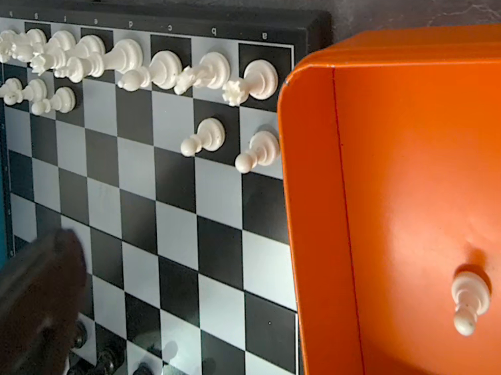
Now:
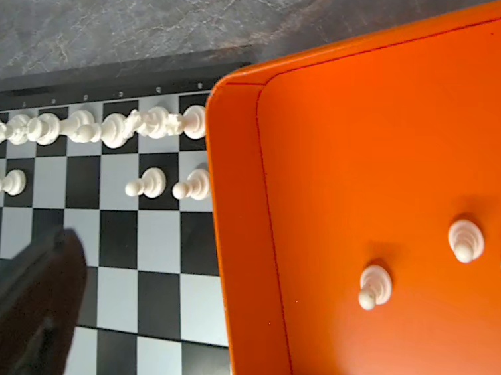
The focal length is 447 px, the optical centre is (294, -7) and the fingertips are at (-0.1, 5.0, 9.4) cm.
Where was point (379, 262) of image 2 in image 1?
[479, 272]
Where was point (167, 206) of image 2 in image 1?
[227, 160]
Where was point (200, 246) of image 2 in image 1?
[265, 208]
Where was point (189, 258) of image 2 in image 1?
[252, 218]
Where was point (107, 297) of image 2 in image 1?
[166, 232]
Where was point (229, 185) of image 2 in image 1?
[304, 181]
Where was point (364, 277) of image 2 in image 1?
[458, 285]
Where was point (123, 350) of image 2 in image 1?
[184, 282]
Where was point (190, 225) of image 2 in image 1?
[253, 186]
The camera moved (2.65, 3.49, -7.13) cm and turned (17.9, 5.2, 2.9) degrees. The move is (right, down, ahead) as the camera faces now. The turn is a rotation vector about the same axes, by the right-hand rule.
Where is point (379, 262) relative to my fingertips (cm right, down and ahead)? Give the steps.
Same point in image 1: (479, 272)
Lens distortion: small
Without the rotation = (479, 272) rotated by (-17.9, -5.2, -2.9) degrees = (501, 490)
Shift in y = 490 − 262 = 228 px
Pixels from centre = 490 − (-7) = 497 px
Depth = (focal length × move down − pixels from centre × move ahead) / shift = (447 × 3.49 − 497 × (-7.13)) / 228 = (1560.03 − (-3543.61)) / 228 = 5103.64 / 228 = 22.4 cm
Right of the camera ≈ 4.3 cm
Down from the camera ≈ 12.7 cm
From the fingertips = (right, down, depth) − fingertips = (4.3, 12.7, 22.4) − (-0.1, 5.0, 9.4) = (4.4, 7.7, 13.0) cm
Would the fingertips close on that exact spot? no
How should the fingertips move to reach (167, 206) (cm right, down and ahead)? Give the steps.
Same point in image 1: (227, 160)
Lens distortion: small
Without the rotation = (227, 160) rotated by (-17.9, -5.2, -2.9) degrees = (181, 358)
Shift in y = 358 − 206 = 152 px
Pixels from centre = 358 − (-7) = 365 px
Depth = (focal length × move down − pixels from centre × move ahead) / shift = (447 × 3.49 − 365 × (-7.13)) / 152 = (1560.03 − (-2602.45)) / 152 = 4162.48 / 152 = 27.4 cm
Right of the camera ≈ -7.8 cm
Down from the camera ≈ 12.2 cm
From the fingertips = (right, down, depth) − fingertips = (-7.8, 12.2, 27.4) − (-0.1, 5.0, 9.4) = (-7.7, 7.2, 18.0) cm
Would the fingertips close on that exact spot? no
